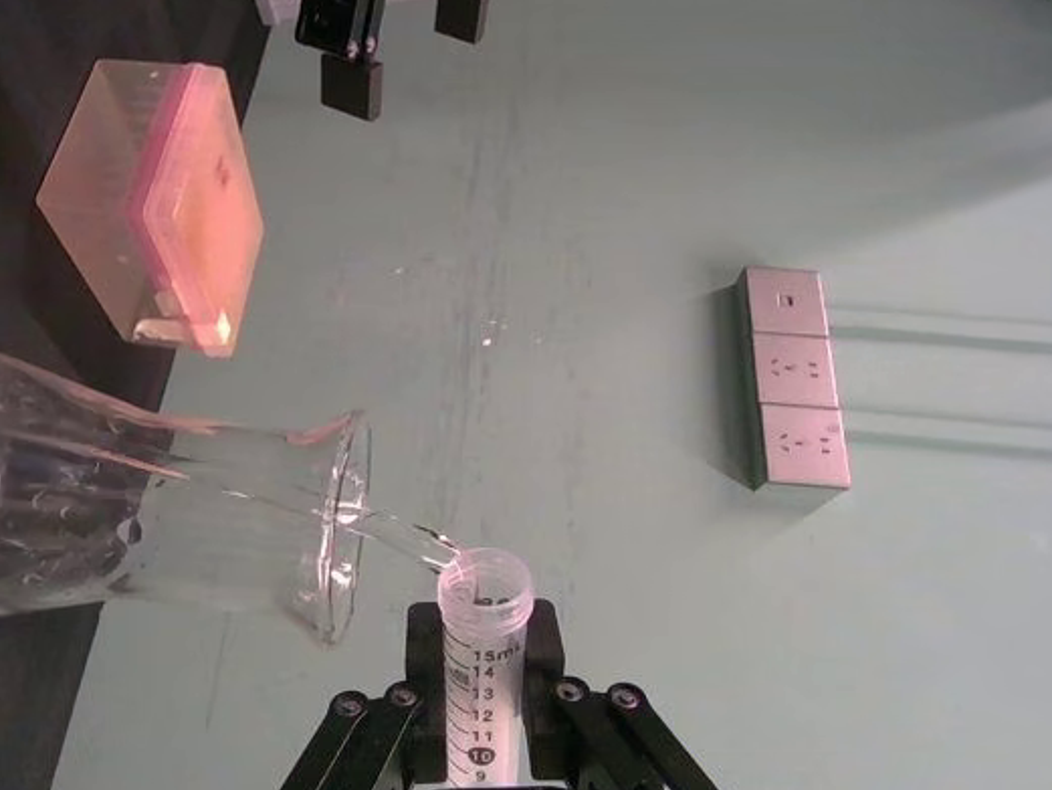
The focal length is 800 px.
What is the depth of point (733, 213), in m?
0.959
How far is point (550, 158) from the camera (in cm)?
98.3
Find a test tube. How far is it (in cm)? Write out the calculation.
Position in the image: (485, 586)
Endpoints: (446, 669), (522, 665)
Apparent size = sqrt((522 - 446)^2 + (669 - 665)^2) = 76 px
Actual size: about 1.4 cm
Distance from the camera = focal length * actual size / apparent size = 800 * 1.4 / 76 = 14.7 cm
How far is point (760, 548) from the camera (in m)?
0.781
